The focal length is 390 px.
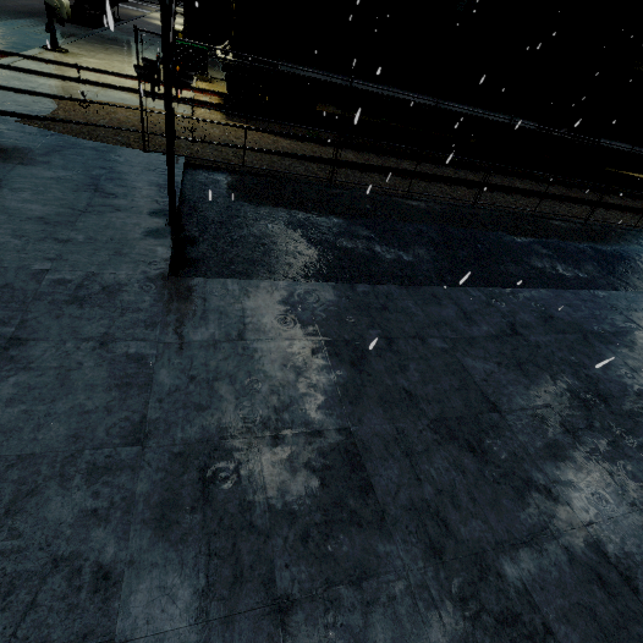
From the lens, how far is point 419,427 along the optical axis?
12.3 feet

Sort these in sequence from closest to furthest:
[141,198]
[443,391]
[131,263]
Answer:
[443,391]
[131,263]
[141,198]

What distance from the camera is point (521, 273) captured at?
8.41 meters

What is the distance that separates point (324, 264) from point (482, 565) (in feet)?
16.6

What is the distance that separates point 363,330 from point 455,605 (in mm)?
2951

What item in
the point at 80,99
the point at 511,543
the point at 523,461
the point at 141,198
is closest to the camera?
the point at 511,543

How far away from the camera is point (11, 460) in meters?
2.81

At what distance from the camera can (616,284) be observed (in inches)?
356

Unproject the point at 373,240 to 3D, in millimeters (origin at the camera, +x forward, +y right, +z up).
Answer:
(7860, 1062, 1621)

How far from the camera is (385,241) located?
794cm

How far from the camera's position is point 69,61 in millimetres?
14048

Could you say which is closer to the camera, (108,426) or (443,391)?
(108,426)

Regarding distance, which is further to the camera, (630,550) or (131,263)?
(131,263)

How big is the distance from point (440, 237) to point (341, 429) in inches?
246

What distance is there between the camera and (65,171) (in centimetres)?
685

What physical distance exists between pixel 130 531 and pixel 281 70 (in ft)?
44.2

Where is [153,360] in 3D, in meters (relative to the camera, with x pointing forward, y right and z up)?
(3.82, -1.61, -0.38)

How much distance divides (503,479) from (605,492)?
1059 mm

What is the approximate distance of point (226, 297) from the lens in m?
4.85

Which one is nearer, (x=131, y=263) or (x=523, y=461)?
(x=523, y=461)

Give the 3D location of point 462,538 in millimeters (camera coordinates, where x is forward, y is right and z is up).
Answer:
(2927, 1097, -1678)

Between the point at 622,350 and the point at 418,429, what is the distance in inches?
166

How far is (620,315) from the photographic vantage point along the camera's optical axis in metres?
6.70
